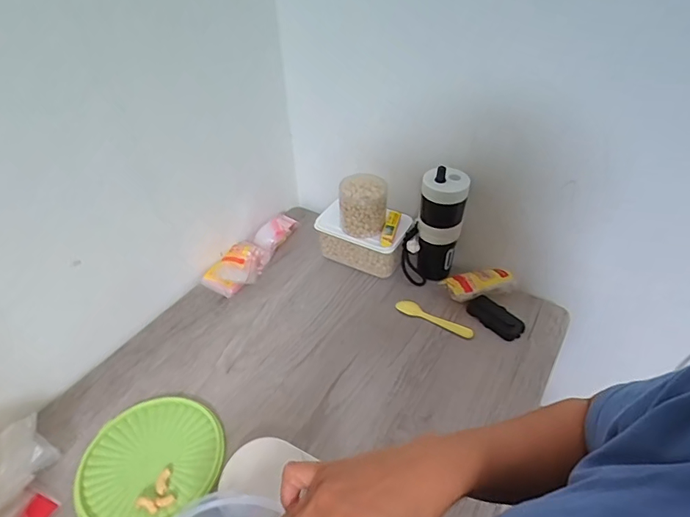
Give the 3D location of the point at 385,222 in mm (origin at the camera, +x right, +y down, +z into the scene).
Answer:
(84, -75, 951)

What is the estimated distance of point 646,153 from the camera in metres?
0.57

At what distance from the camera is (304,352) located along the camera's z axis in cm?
82.6

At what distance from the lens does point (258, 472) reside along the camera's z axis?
2.022 ft

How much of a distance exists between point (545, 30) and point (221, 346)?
705 mm

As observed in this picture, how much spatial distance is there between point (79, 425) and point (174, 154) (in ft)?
1.89

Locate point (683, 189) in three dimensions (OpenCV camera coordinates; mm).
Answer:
(473, -97, 633)

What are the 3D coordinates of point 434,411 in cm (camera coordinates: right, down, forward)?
(14.4, 24.5, 72.2)

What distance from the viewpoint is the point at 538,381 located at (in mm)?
764

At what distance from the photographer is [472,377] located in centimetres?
77.3

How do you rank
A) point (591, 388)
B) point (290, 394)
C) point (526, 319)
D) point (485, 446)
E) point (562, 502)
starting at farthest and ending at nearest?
point (591, 388)
point (526, 319)
point (290, 394)
point (485, 446)
point (562, 502)

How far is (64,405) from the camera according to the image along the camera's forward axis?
0.76 meters

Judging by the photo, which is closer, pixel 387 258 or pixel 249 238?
pixel 387 258

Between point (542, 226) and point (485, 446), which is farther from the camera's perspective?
point (542, 226)

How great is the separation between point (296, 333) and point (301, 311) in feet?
0.17

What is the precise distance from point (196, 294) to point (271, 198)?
1.068 feet

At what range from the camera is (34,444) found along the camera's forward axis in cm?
62.9

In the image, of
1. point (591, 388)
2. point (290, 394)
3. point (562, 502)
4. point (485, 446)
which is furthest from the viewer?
point (591, 388)

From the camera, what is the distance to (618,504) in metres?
0.24

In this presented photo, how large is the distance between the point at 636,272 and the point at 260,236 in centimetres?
73.5

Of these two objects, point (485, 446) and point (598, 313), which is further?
point (598, 313)

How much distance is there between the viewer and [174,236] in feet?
3.55

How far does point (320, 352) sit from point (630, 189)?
55.8cm
